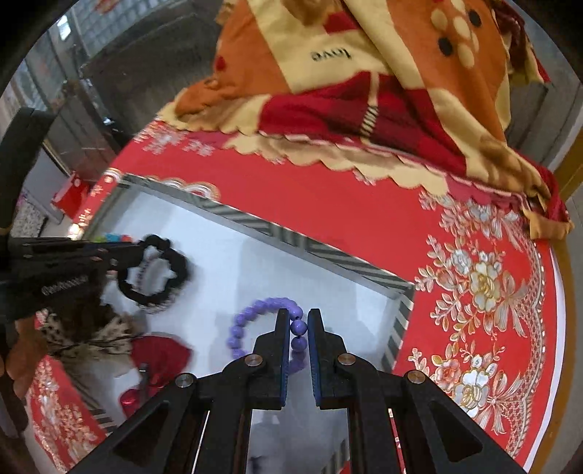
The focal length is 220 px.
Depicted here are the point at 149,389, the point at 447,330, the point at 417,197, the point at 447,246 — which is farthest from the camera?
the point at 417,197

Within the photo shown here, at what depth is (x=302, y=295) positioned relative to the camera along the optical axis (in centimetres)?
17.0

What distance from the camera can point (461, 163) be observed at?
0.676ft

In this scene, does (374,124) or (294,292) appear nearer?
(294,292)

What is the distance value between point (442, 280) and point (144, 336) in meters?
0.26

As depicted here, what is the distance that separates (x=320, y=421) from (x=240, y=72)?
0.43 metres

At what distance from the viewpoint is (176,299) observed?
0.17 m

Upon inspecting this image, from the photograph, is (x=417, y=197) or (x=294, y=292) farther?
(x=417, y=197)

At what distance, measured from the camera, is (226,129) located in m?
0.27

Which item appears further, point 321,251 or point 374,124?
point 374,124

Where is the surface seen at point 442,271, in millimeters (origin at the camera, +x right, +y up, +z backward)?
(137, -12, -173)

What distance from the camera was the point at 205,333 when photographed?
162 millimetres

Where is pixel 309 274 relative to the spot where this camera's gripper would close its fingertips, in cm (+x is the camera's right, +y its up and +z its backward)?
(1.1, 2.4, -4.7)

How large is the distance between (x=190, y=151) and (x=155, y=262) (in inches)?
6.75

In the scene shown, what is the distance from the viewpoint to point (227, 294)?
6.86 inches

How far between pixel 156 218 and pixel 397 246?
0.25m

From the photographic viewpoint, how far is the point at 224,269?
0.18 metres

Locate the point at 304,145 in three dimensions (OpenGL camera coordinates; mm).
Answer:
(12, 134, -241)

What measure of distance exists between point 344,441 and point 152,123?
0.53 m

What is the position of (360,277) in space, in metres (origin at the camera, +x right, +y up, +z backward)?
(0.049, -0.014, -0.159)

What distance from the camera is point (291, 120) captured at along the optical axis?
0.24m

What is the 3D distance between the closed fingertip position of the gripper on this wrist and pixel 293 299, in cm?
4.1

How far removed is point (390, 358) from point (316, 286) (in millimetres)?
78

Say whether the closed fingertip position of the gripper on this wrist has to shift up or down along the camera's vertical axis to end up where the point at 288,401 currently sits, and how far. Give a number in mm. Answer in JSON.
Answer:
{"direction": "down", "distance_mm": 67}

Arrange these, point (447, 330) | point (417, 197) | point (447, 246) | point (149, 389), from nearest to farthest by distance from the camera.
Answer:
point (149, 389), point (447, 330), point (447, 246), point (417, 197)

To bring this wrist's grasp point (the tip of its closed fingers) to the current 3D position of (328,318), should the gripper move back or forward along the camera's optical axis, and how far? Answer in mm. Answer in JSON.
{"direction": "forward", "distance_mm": 33}

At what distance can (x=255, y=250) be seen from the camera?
188mm
